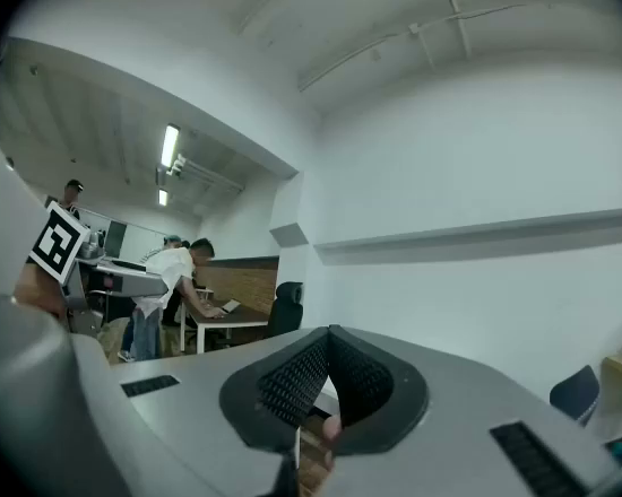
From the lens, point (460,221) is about 68 centimetres away.
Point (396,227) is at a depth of 93 centimetres.
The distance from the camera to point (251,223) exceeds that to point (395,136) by 133 centimetres.
